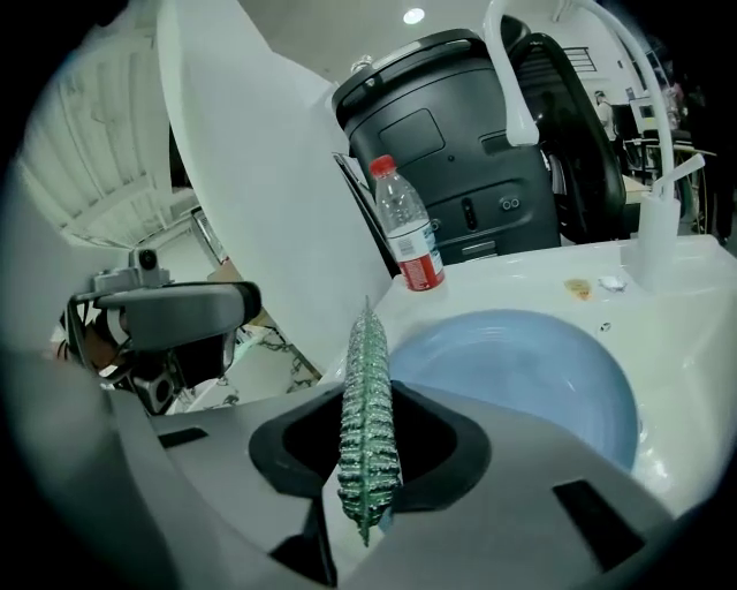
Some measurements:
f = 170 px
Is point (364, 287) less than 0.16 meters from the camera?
no
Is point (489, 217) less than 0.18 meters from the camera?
no
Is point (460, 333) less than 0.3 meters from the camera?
yes
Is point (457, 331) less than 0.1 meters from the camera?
no
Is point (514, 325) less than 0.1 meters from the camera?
no
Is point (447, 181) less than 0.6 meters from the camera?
yes
